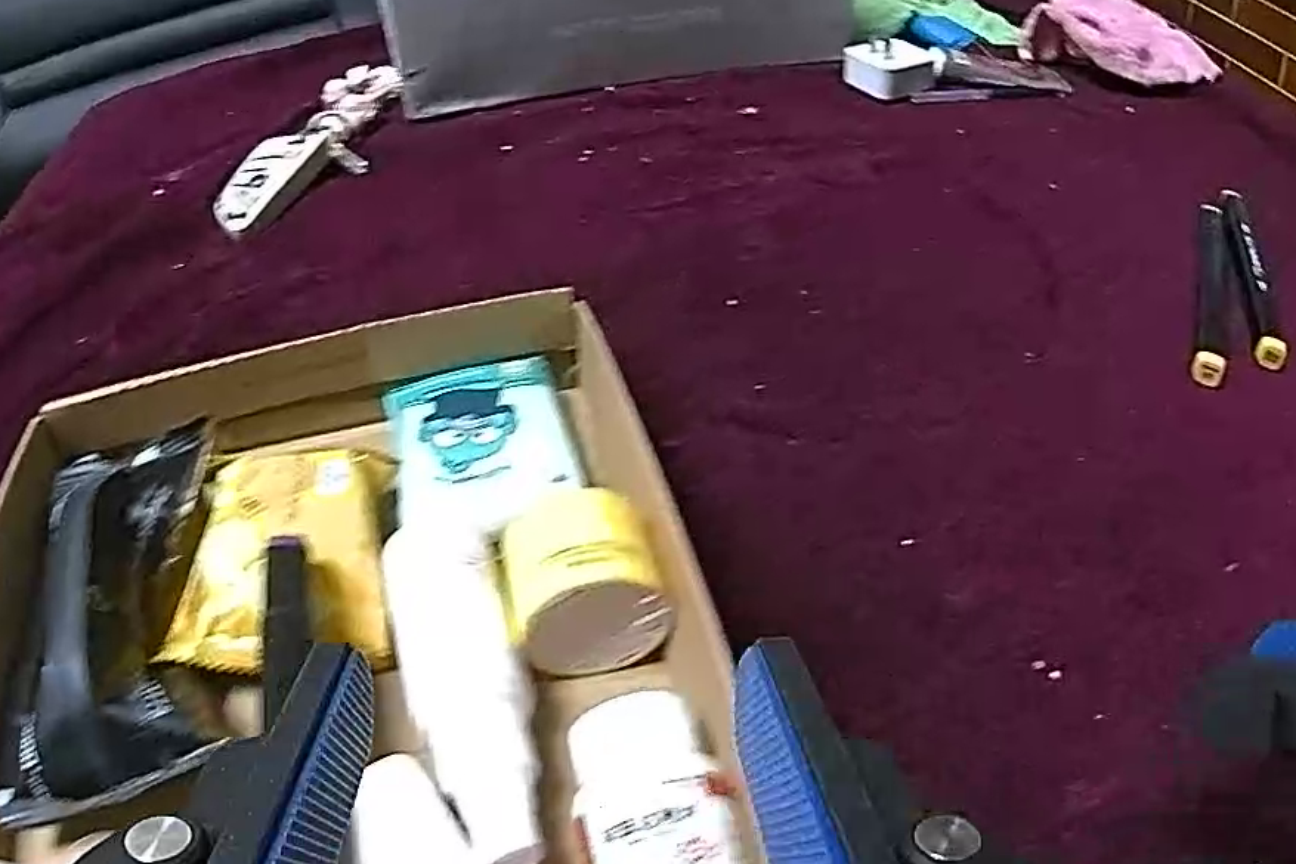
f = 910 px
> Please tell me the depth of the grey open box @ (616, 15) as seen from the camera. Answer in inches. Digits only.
19.1
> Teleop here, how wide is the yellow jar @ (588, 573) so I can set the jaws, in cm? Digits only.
3.6
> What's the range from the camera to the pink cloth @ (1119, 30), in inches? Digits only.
18.9
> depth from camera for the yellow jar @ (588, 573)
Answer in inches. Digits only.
8.3
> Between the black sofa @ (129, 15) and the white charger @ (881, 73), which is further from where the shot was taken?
black sofa
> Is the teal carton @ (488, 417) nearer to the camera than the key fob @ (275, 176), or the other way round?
teal carton
